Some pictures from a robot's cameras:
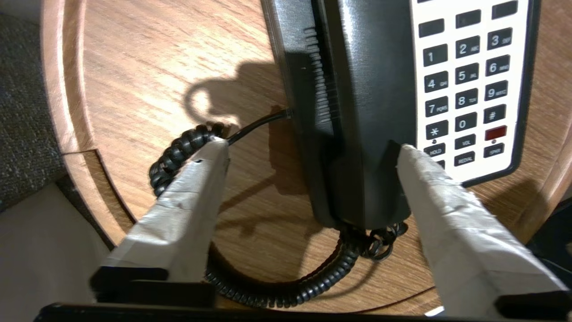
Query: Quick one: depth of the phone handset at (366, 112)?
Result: Its depth is about 5.9 in.
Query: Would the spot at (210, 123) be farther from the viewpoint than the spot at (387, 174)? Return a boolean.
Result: true
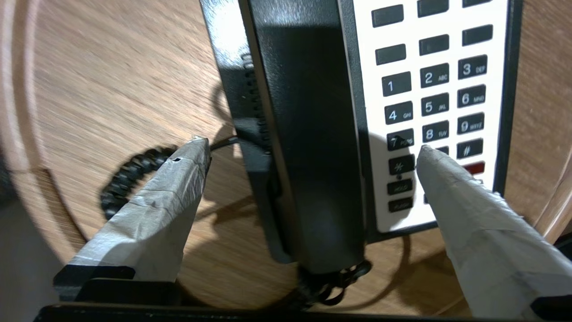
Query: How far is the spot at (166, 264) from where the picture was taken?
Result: Roughly 3.9 in.
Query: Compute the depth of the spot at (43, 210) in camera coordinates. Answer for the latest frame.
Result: About 7.7 in.
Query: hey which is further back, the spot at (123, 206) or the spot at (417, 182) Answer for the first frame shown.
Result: It's the spot at (123, 206).
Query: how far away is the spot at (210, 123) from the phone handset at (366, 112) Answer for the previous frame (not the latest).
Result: Somewhere around 4.5 in.
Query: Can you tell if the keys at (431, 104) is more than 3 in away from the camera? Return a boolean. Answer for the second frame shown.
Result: true
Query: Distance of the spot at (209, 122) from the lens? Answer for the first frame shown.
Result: 8.3 in or so.
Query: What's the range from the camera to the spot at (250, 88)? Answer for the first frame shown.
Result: About 8.3 in from the camera.
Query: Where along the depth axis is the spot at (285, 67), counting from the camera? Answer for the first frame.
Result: Approximately 6.4 in.
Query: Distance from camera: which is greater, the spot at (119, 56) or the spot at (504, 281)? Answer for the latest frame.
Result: The spot at (119, 56), by depth.
